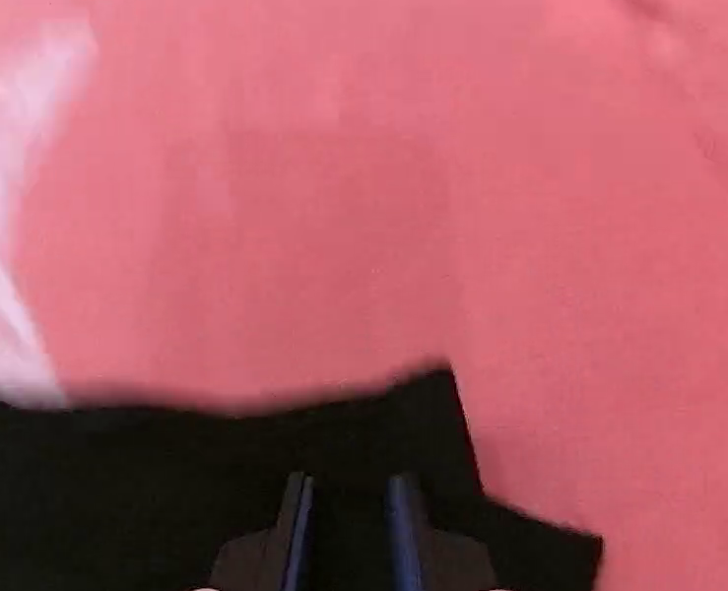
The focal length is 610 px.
What's the camera depth reading for the spot at pixel (232, 282) (inches)? Leave out the unit. 7.2
What's the camera depth reading for the spot at pixel (66, 113) (inches)? Leave out the unit. 9.6
What's the camera depth reading for the spot at pixel (297, 26) (inches)? Leave out the unit. 10.1
What's the camera depth reading for the spot at pixel (91, 192) (inches)? Leave out the unit. 8.4
What's the camera depth reading for the spot at pixel (132, 302) (inches)? Leave out the unit. 7.2
What's the camera depth reading for the spot at pixel (553, 251) (inches)? Leave out the unit. 7.3
How far from the spot at pixel (66, 113) is the spot at pixel (576, 489) (inches)? Leave out the unit. 9.9
How far from the camera would you say the spot at pixel (576, 489) is (inches)? Leave out the unit. 5.8
